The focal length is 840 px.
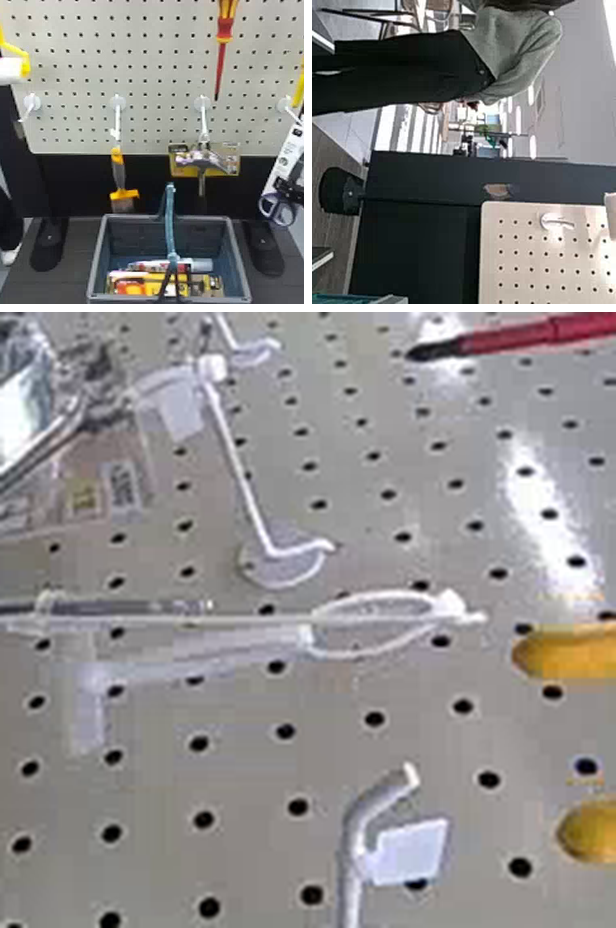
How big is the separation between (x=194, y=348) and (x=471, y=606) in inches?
10.24

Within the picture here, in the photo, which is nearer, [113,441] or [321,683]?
[113,441]

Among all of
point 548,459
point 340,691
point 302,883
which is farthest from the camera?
point 548,459

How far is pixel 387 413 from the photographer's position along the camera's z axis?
1.361 feet

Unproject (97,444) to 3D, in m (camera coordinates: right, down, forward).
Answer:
(-0.069, -0.057, 0.268)

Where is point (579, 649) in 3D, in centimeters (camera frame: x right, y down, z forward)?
(5.2, 0.6, 17.0)

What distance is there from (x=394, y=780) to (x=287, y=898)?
0.362ft

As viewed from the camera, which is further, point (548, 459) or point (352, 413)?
point (352, 413)

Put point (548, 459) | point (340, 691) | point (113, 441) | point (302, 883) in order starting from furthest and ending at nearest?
point (548, 459) > point (340, 691) > point (113, 441) > point (302, 883)

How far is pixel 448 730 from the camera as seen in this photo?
0.918ft

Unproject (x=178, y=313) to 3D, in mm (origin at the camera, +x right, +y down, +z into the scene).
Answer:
(-82, -193, 520)

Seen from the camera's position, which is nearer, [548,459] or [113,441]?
[113,441]

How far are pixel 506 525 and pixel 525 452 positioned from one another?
5.2 cm

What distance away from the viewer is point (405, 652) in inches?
11.98

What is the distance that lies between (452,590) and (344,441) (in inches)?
4.40

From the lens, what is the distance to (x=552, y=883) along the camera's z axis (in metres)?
0.241

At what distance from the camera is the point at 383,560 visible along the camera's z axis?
0.340m

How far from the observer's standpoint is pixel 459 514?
0.357 m

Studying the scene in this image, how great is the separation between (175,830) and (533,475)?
0.716ft

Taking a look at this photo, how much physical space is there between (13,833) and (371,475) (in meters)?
0.218

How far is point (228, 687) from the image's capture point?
0.297 m

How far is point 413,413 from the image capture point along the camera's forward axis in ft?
1.355

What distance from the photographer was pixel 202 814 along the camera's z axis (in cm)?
26.3
